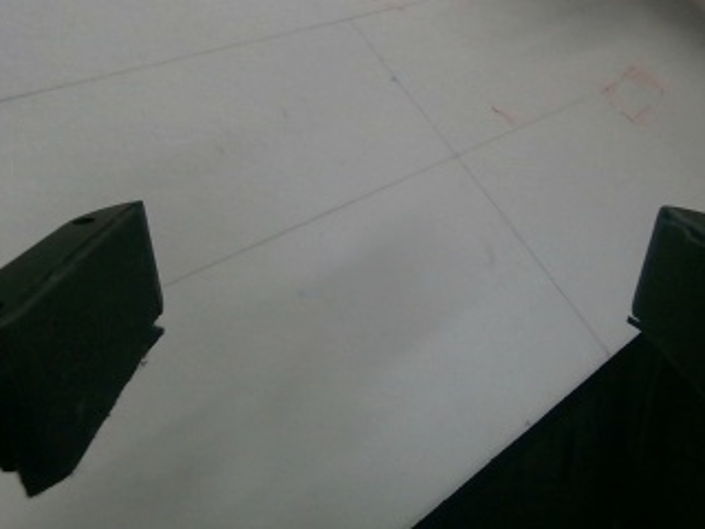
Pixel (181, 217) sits 0.17 m from the camera.
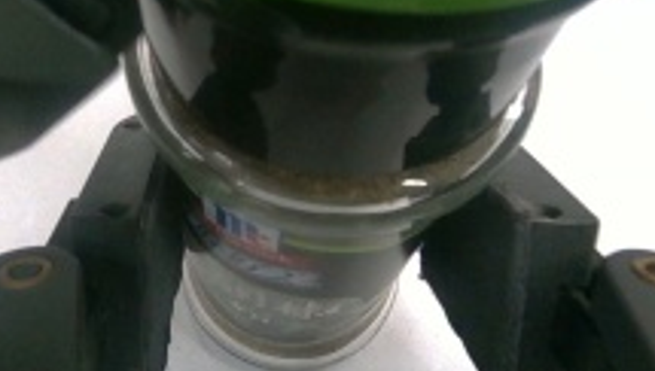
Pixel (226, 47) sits 0.04 m from the camera.
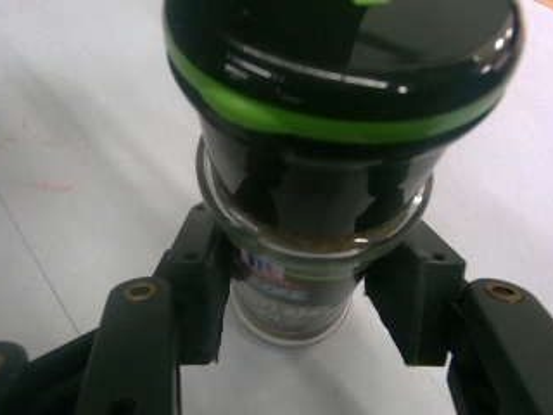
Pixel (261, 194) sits 0.05 m from the camera.
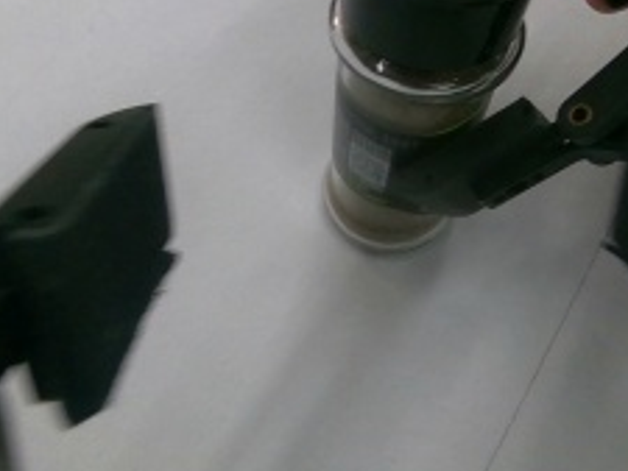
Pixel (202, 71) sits 0.22 m from the camera.
